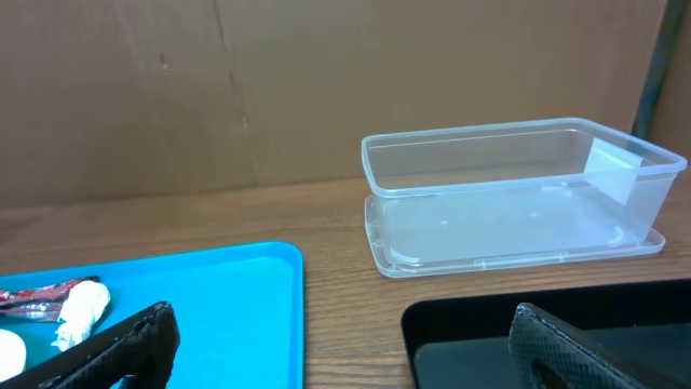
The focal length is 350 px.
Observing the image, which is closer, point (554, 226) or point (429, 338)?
point (429, 338)

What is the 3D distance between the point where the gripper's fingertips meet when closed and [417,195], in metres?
0.26

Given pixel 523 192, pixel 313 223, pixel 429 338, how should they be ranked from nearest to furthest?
pixel 429 338 < pixel 523 192 < pixel 313 223

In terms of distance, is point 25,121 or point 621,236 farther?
point 25,121

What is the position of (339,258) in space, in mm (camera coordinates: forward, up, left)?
(429, -80, 3)

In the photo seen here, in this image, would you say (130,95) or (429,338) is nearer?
(429,338)

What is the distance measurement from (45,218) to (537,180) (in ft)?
2.51

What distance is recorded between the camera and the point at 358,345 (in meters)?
0.31

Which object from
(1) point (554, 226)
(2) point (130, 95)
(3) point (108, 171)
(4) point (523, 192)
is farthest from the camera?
(3) point (108, 171)

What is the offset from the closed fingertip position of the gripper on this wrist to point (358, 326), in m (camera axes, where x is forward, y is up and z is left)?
(0.236, -0.091, -0.016)

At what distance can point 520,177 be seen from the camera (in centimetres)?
52.8

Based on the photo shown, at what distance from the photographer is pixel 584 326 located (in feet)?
0.98

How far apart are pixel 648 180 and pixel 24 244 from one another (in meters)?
0.82

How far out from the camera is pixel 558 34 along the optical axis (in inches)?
20.89

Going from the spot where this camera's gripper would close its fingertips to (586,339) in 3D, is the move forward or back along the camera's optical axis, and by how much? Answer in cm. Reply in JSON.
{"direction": "back", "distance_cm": 2.5}

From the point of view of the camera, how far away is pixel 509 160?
51.4 centimetres

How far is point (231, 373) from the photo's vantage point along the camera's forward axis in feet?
0.96

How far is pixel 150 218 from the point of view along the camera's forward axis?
22.60 inches

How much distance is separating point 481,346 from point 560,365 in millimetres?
251

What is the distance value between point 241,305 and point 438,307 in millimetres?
203

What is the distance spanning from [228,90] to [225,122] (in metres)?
0.06

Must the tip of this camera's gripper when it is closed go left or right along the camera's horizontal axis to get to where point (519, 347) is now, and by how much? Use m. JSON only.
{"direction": "right", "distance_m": 0.046}

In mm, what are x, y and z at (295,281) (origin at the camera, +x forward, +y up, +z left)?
(386, -97, 52)

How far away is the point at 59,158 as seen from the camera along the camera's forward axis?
0.61 m

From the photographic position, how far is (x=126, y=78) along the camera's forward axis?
55.1 cm

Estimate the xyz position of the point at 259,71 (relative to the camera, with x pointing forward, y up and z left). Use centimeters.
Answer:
(55.0, 19.1, 13.0)

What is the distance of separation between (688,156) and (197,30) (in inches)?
31.37
